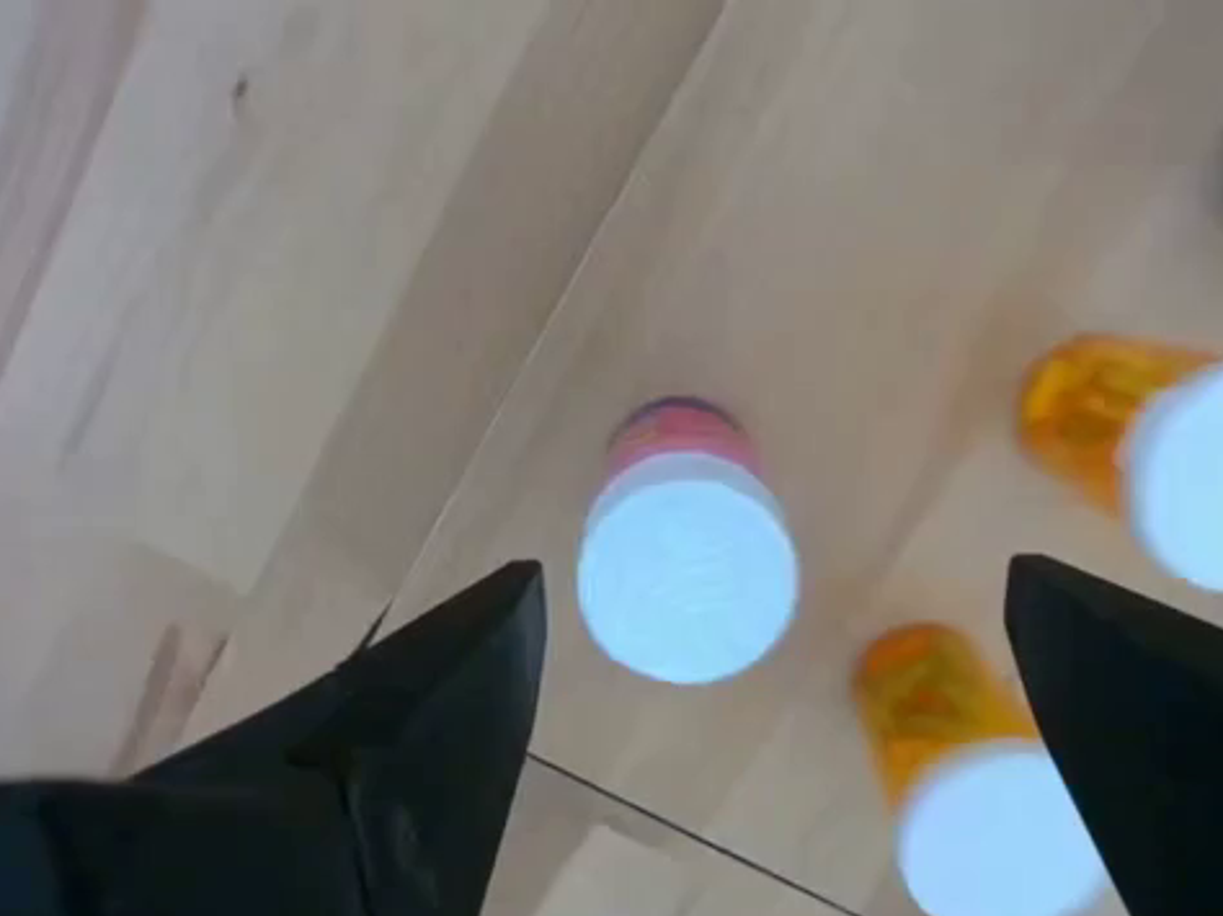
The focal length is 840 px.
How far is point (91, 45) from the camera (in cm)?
23.4
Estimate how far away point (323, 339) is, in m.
0.256
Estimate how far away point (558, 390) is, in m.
0.218
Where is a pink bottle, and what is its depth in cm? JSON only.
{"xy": [690, 568], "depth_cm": 14.6}
